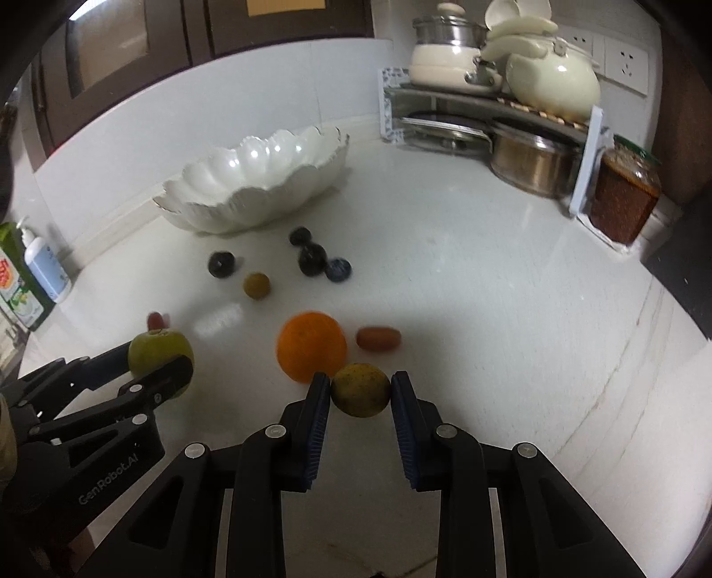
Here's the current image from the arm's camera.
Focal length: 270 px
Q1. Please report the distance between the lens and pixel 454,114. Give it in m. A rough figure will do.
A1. 0.50

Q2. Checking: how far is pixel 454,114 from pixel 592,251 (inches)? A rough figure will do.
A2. 18

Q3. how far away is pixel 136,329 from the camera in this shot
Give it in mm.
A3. 216

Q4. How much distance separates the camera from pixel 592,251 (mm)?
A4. 246

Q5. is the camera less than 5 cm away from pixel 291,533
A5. Nope

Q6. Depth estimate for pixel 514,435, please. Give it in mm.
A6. 135

